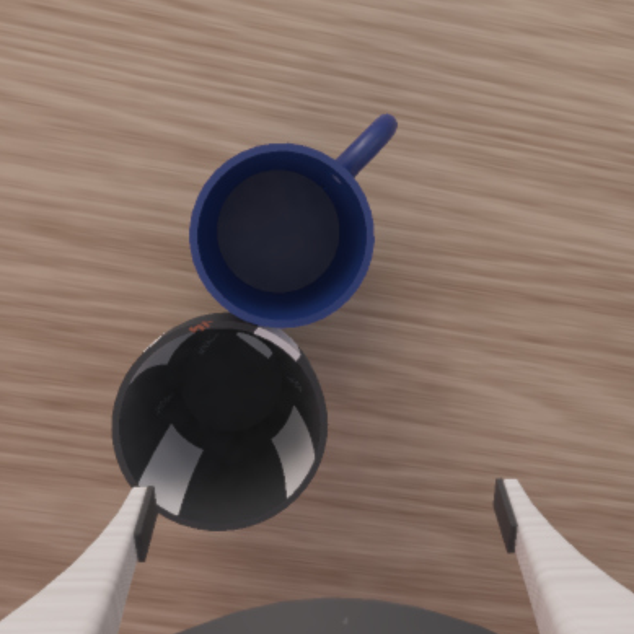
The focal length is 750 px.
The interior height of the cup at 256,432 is 3.4 inches.
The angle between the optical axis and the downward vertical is 8°.
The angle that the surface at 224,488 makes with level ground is 84°.
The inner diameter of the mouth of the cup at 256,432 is 3.3 inches.
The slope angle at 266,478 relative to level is 84°.
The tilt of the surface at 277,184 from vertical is 90°.
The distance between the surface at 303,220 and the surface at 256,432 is 4.5 inches.
